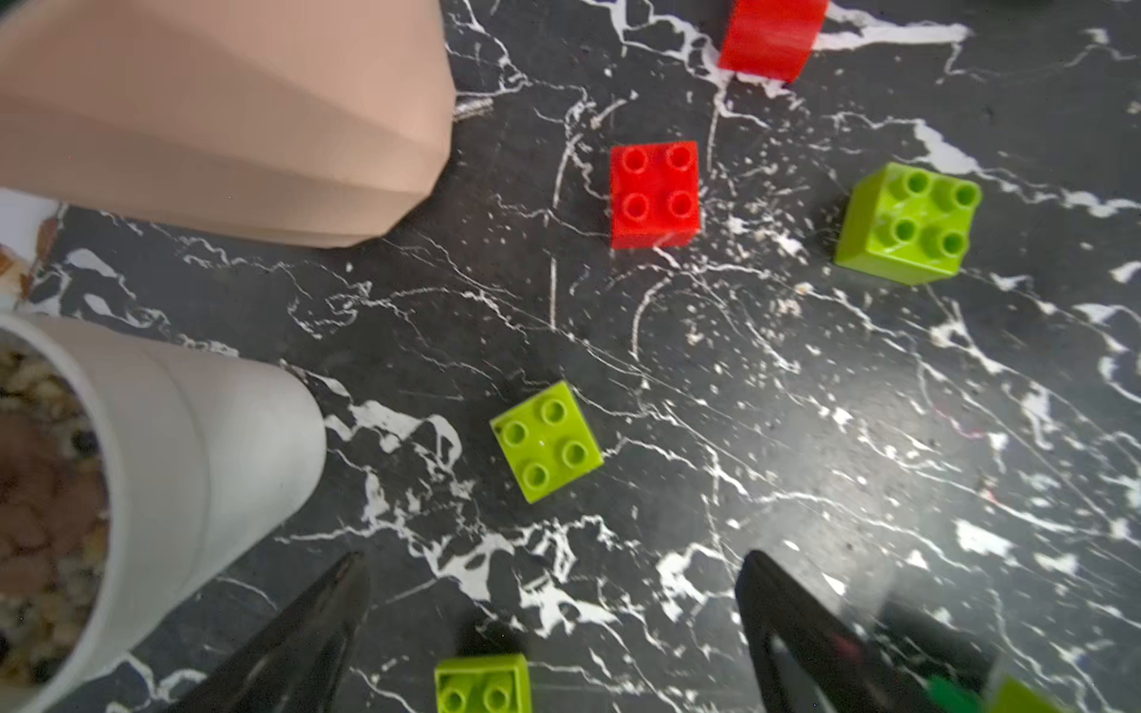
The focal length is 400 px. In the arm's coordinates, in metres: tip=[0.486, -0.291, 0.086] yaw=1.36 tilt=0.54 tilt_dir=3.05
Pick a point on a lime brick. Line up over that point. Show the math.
Lime brick: pixel (484, 682)
Where the gripper would land: (569, 491)
Error right in the image ≈ -0.031 m
Error up in the image ≈ -0.061 m
Image right, in the arm's axes = (cos(yaw), sin(yaw)) = (cos(1.36), sin(1.36)) = (0.209, 0.978)
Image up, in the arm's axes = (-sin(yaw), cos(yaw)) = (-0.978, 0.209)
Move = error right × image right + error up × image up = -0.031 × (0.209, 0.978) + (-0.061) × (-0.978, 0.209) = (0.053, -0.043) m
New position = tip + move = (0.486, -0.291) + (0.053, -0.043) = (0.539, -0.334) m
Length of the move = √(0.053² + (-0.043)²) = 0.068 m
Lined up before the move (within 0.02 m)? 0.068 ≥ 0.02, so no
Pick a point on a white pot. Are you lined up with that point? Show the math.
White pot: pixel (154, 469)
Where the gripper would land: (569, 491)
Error right in the image ≈ -0.095 m
Error up in the image ≈ 0.024 m
Image right, in the arm's axes = (cos(yaw), sin(yaw)) = (cos(1.36), sin(1.36)) = (0.209, 0.978)
Image up, in the arm's axes = (-sin(yaw), cos(yaw)) = (-0.978, 0.209)
Move = error right × image right + error up × image up = -0.095 × (0.209, 0.978) + 0.024 × (-0.978, 0.209) = (-0.043, -0.088) m
New position = tip + move = (0.486, -0.291) + (-0.043, -0.088) = (0.443, -0.379) m
Length of the move = √((-0.043)² + (-0.088)²) = 0.098 m
Lined up (within 0.02 m)? 0.098 ≥ 0.02, so no
